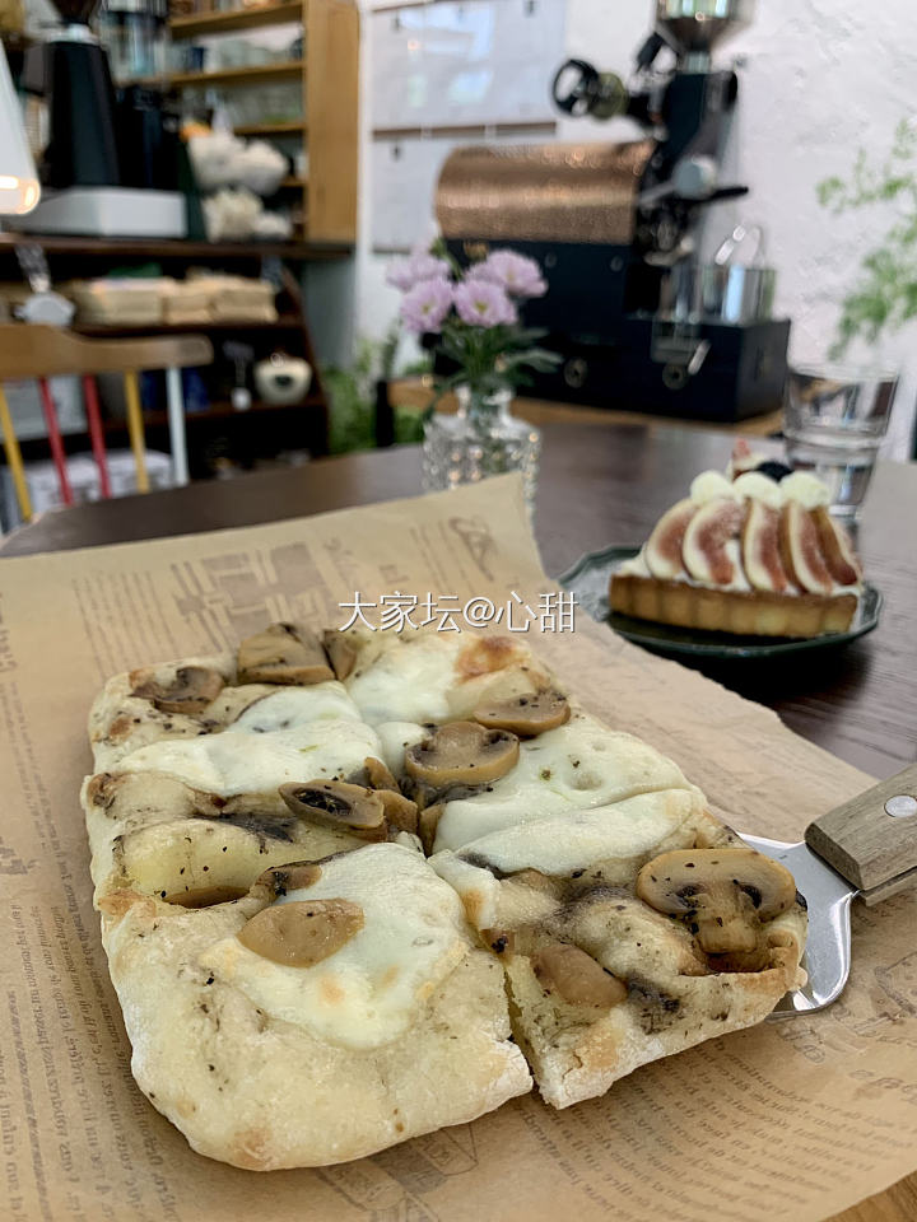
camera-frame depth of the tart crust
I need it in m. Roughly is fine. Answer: Roughly 0.69m.
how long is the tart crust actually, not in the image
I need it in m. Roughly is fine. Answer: Roughly 0.12m.
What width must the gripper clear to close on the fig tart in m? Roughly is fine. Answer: Roughly 0.11m.
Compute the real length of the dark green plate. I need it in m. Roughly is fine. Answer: Roughly 0.15m.
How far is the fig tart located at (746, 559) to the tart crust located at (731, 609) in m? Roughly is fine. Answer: Roughly 0.03m.
